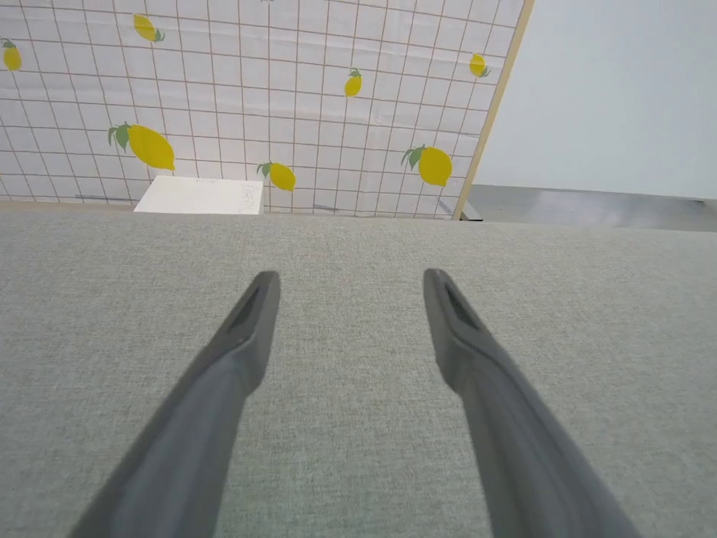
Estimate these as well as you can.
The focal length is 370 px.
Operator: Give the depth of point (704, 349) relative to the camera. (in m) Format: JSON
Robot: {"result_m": 0.230}
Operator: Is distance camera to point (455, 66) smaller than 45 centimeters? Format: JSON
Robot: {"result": false}
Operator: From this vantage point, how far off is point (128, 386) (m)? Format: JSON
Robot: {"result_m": 0.159}
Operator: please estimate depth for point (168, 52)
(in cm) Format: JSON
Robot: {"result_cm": 59.3}
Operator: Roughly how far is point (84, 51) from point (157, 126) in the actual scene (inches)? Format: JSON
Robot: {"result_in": 6.3}
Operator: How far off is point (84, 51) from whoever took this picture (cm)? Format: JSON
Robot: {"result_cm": 56.9}
